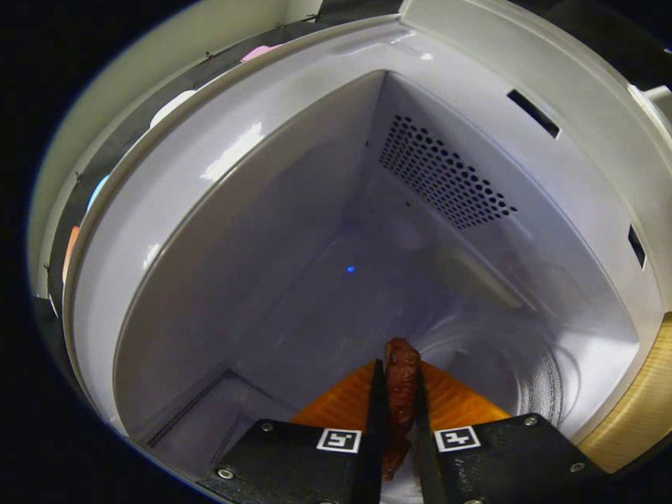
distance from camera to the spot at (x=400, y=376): 10 cm
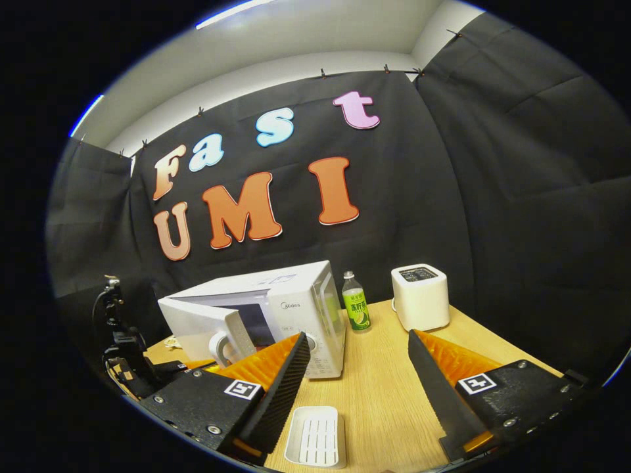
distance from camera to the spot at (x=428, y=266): 52 cm
